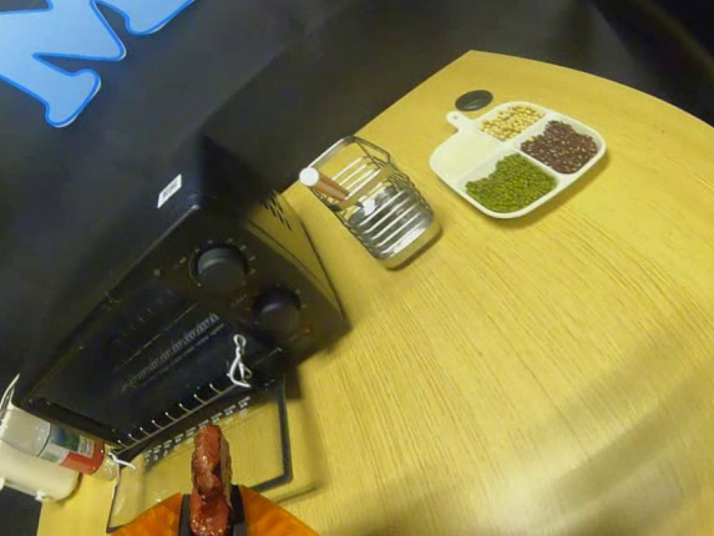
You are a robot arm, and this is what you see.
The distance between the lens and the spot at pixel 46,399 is 0.291 metres.
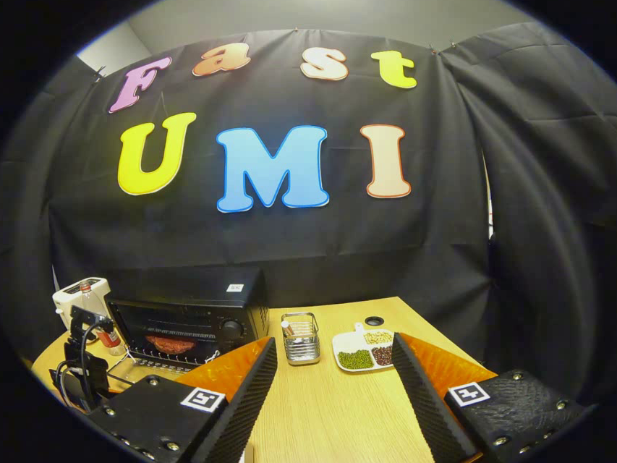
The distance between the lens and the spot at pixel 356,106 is 0.675 metres.
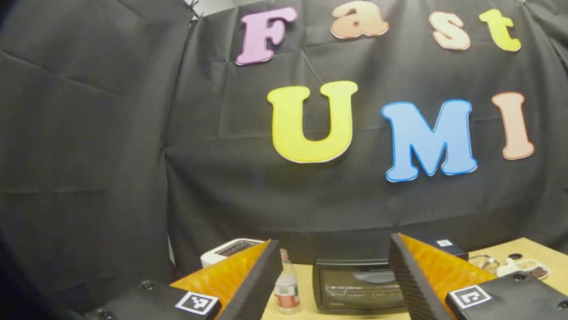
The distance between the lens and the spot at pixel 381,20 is 0.856 metres.
